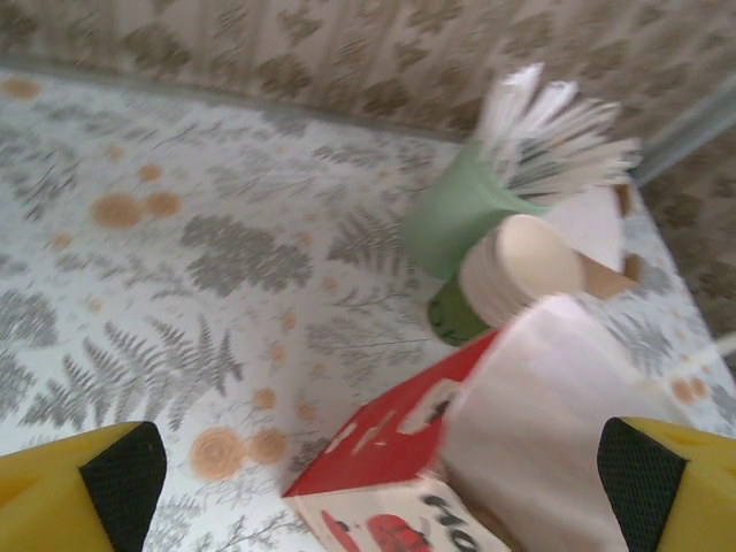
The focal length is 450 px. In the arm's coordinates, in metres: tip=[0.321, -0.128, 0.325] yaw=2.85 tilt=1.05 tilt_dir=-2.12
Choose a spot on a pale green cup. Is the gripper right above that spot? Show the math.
Pale green cup: at (466, 204)
Where the gripper would land: (214, 516)
Error right in the picture ≈ 0.179 m
Error up in the picture ≈ 0.268 m
Picture right, in the arm's axes = (cos(yaw), sin(yaw)) = (cos(2.85), sin(2.85)) = (-0.958, 0.287)
Picture up, in the arm's axes = (-sin(yaw), cos(yaw)) = (-0.287, -0.958)
Move = error right * picture right + error up * picture up = 0.179 * (-0.958, 0.287) + 0.268 * (-0.287, -0.958) = (-0.248, -0.205) m
New position = tip + move = (0.321, -0.128) + (-0.248, -0.205) = (0.073, -0.333) m
Distance to move = sqrt((-0.248)^2 + (-0.205)^2) = 0.322 m
Lined up (within 0.02 m)? 0.322 >= 0.02, so no
